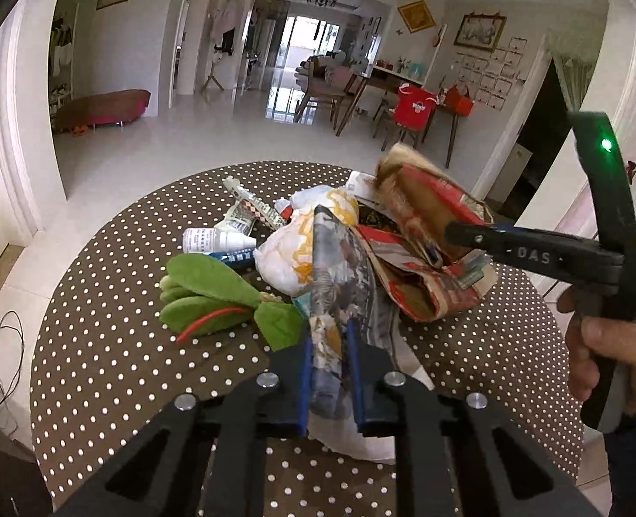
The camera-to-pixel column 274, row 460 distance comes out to 0.12 meters.
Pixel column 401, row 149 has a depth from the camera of 0.19 meters.
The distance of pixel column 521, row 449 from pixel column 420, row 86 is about 4.86 meters.
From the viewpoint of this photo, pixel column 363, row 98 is 3.83 meters away.
